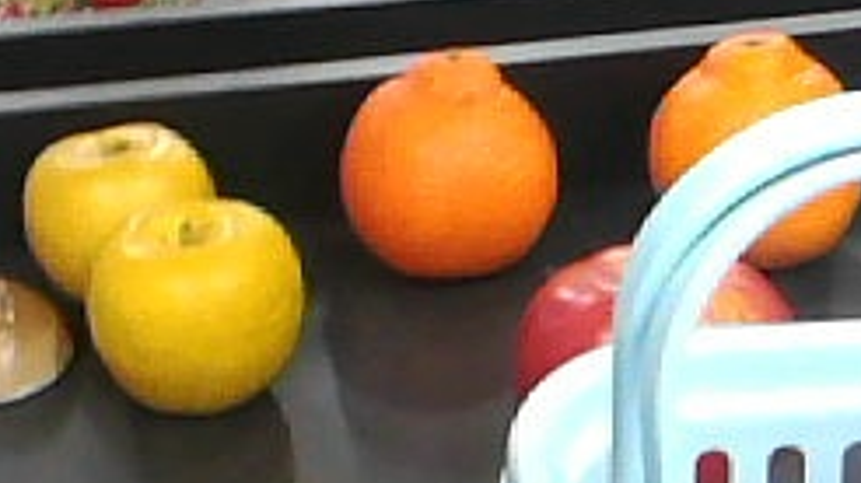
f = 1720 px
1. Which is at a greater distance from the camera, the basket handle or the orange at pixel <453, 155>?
orange
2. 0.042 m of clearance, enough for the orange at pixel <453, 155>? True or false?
false
